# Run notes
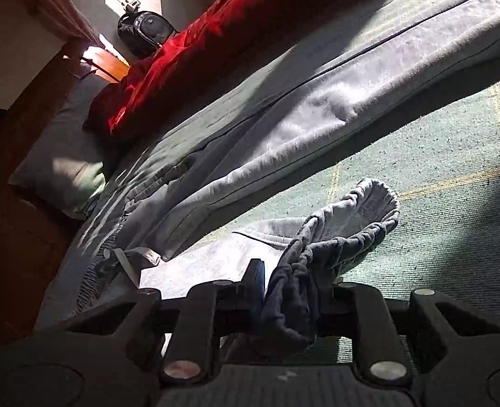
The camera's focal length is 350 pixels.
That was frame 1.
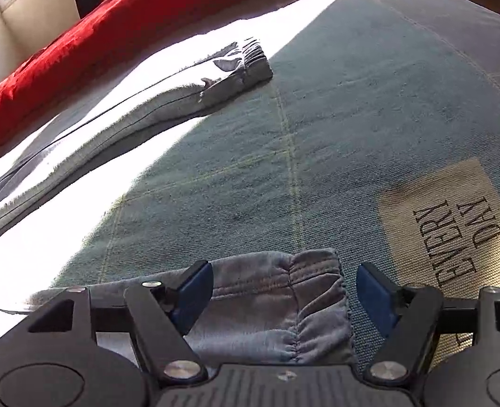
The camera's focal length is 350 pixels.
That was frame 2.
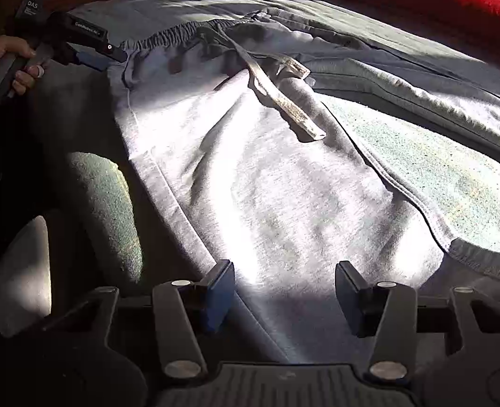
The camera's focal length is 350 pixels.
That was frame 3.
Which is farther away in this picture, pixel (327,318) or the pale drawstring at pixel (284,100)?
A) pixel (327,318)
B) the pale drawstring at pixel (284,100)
B
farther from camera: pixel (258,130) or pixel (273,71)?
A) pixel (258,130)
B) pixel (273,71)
B
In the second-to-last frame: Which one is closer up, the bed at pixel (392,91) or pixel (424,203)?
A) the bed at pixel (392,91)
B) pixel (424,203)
B
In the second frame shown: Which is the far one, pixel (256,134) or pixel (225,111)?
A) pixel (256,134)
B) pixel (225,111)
B
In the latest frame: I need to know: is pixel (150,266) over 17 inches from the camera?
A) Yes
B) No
B
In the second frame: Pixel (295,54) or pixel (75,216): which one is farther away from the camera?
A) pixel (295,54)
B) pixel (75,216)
A
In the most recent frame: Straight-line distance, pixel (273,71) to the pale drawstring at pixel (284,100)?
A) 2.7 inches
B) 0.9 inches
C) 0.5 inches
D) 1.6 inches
A
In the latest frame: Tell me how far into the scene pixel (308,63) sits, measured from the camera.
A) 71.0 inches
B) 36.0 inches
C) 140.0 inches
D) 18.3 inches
D
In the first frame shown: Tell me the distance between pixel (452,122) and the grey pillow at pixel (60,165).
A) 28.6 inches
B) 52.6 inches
B
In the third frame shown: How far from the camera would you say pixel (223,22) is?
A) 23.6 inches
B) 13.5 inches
A
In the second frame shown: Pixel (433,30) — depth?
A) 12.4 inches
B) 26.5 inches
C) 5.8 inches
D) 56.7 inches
A
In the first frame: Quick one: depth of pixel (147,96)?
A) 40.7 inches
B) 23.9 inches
A
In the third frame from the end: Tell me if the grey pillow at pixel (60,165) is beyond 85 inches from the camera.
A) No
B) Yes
A
